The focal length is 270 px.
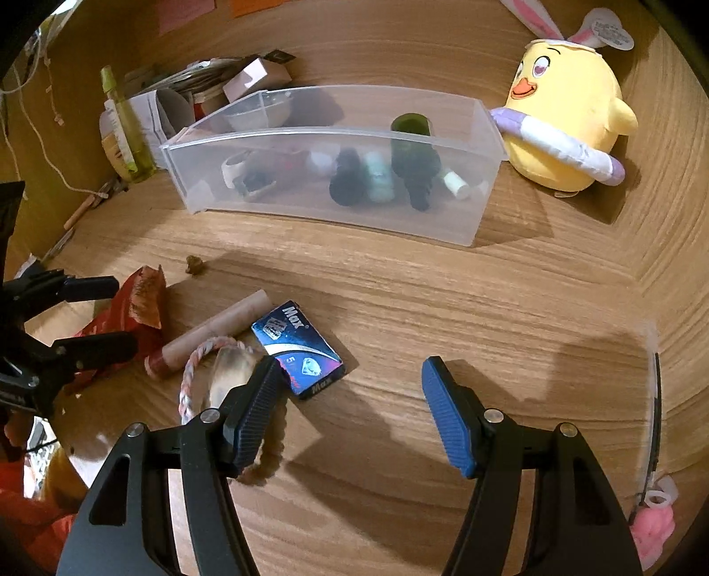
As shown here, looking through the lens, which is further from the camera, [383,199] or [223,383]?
[383,199]

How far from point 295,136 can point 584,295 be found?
8.77 inches

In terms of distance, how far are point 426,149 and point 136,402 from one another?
0.724 ft

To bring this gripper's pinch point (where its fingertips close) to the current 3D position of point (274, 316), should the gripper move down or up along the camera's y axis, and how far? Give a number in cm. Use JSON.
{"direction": "up", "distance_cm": 2.5}

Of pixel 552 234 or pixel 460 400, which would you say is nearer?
pixel 460 400

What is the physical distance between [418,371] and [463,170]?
11.0 centimetres

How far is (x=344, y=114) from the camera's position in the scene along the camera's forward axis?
25.9 centimetres

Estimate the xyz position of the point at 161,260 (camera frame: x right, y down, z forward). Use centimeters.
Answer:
(-16.0, -2.8, 19.1)

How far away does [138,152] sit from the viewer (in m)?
0.29

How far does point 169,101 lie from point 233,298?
314 mm

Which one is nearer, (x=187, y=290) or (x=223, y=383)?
(x=223, y=383)

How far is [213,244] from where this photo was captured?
19.6 cm

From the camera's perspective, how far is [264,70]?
0.25 m

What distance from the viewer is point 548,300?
0.471 feet

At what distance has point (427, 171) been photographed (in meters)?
0.14

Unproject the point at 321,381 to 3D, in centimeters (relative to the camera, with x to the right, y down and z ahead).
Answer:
(-1.3, 4.0, 12.0)

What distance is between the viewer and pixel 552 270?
15.8 cm

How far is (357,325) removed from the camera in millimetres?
145

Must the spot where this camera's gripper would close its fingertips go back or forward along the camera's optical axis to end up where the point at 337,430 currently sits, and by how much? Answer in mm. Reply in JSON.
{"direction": "back", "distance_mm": 18}

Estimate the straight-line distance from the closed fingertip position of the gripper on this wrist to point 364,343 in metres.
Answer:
0.02

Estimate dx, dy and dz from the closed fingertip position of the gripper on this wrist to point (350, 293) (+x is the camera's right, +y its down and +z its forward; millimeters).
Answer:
(-1, -37, 28)

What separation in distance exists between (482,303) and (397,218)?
78 millimetres

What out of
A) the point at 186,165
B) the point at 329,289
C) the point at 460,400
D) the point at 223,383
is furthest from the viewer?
the point at 186,165

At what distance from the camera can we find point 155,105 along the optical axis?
219mm

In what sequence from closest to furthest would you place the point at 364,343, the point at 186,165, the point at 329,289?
the point at 364,343, the point at 329,289, the point at 186,165

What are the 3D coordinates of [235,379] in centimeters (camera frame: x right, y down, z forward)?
(-5.1, 3.8, 11.2)
